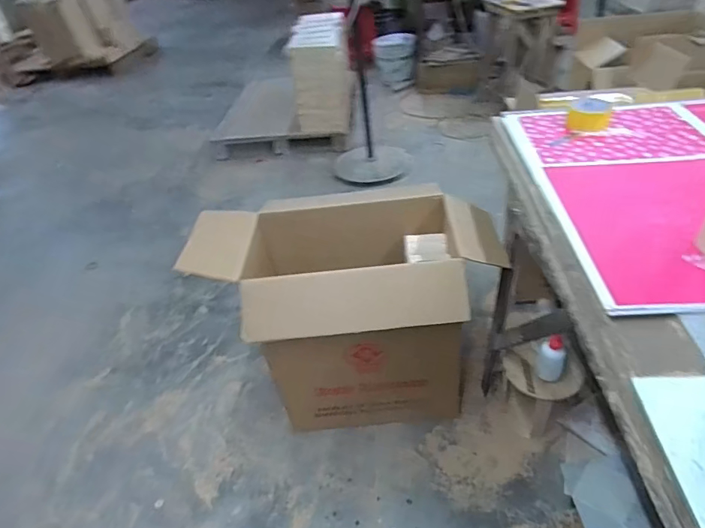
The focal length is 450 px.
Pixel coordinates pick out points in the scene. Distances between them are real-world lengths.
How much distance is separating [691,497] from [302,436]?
98.3cm

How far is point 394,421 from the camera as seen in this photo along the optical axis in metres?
1.237

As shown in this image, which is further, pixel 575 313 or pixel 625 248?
pixel 625 248

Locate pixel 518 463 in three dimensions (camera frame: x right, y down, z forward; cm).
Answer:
(42.0, 50.5, 111.7)

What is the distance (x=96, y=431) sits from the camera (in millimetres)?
1383

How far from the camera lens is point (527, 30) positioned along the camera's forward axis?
2405 mm

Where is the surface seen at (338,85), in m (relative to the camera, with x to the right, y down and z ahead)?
(-0.071, -1.023, 2.615)

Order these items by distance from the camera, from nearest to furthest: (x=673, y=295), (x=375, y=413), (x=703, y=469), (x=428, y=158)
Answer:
1. (x=703, y=469)
2. (x=673, y=295)
3. (x=375, y=413)
4. (x=428, y=158)

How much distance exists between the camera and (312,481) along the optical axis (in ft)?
3.849

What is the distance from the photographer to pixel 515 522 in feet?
3.343

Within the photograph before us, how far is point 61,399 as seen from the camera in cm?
149.9

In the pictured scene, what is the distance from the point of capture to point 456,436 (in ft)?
3.924

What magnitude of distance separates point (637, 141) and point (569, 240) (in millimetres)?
417

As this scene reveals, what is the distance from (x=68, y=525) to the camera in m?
1.170

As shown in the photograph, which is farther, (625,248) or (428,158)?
(428,158)

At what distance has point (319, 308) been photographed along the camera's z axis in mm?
937

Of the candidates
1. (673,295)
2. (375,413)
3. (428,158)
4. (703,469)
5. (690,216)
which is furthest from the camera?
(428,158)

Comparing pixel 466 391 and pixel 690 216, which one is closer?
pixel 690 216

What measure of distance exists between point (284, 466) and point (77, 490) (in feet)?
1.784

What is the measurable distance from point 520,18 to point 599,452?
2.291m

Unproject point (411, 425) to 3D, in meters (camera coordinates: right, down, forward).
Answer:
(0.166, 0.445, 1.239)

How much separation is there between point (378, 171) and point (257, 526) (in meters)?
1.662

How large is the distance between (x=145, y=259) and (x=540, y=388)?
1.794m
